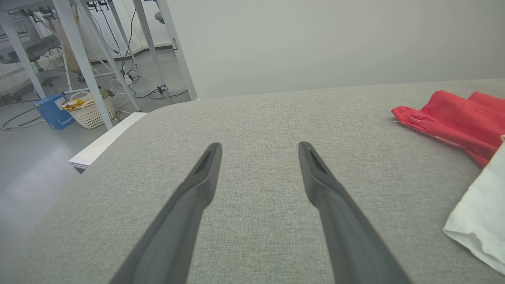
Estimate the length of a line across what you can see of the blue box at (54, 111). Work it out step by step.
True span ≈ 22.0 cm
Edge pixels: (47, 96), (63, 128)
Span in the image = √((63 - 47)² + (128 - 96)²) = 36 px
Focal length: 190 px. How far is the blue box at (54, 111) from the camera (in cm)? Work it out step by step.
Depth = focal length · true span / span in the image = 190 · 22.0 / 36 = 116.1 cm
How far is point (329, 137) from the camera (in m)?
0.264
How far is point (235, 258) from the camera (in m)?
0.166
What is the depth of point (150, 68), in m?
2.144
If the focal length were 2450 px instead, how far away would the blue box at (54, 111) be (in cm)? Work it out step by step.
Depth = focal length · true span / span in the image = 2450 · 22.0 / 36 = 1497.2 cm
